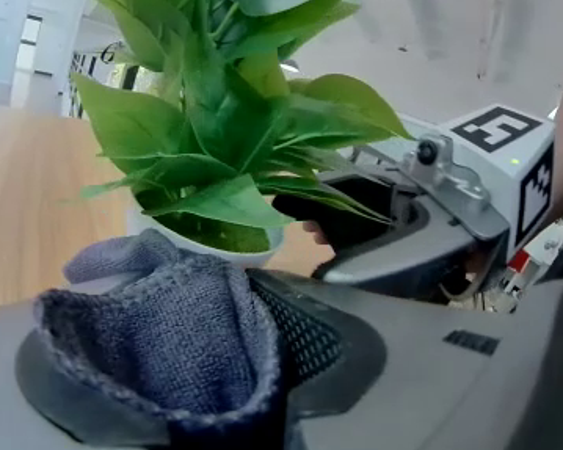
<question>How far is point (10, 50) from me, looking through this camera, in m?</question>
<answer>Roughly 1.513 metres</answer>
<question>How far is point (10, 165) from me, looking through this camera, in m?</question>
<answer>Roughly 0.168 metres</answer>
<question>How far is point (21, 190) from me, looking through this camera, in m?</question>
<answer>Roughly 0.159 metres</answer>
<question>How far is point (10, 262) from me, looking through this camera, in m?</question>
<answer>Roughly 0.110 metres</answer>
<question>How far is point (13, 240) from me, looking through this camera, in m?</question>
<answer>Roughly 0.123 metres</answer>
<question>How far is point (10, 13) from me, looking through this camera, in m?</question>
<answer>Roughly 1.120 metres</answer>
